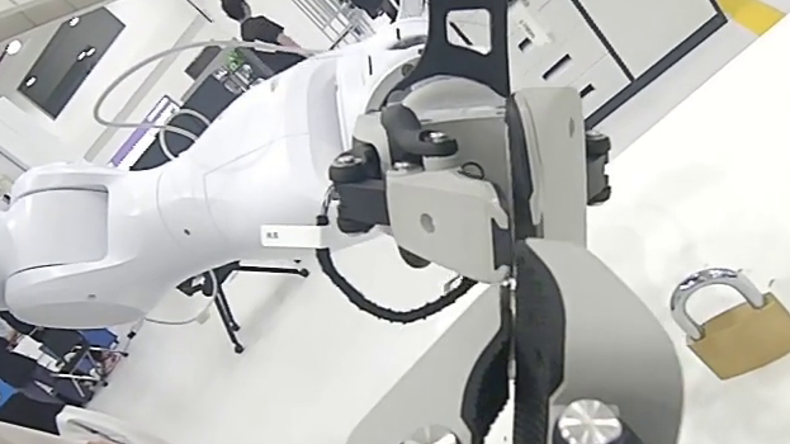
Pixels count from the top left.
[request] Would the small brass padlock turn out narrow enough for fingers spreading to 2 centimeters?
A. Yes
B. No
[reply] B
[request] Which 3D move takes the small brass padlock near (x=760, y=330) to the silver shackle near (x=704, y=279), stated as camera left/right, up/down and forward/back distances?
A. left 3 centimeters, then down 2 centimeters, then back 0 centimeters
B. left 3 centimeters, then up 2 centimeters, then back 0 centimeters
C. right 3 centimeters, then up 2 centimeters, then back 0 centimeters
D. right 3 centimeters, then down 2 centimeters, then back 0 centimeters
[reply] B
